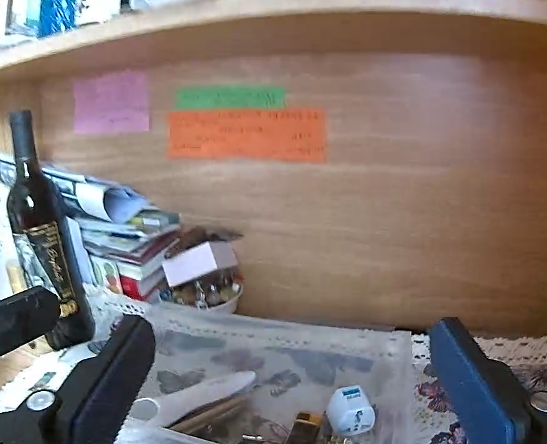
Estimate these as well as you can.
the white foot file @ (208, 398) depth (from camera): 0.314 m
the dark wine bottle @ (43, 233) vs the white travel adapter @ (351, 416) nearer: the white travel adapter
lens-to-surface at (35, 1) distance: 0.359 m
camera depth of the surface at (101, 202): 0.403 m
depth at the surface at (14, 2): 0.316 m
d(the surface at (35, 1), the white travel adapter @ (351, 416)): 0.577 m
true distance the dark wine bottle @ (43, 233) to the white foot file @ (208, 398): 0.248 m
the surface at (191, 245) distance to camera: 0.450 m
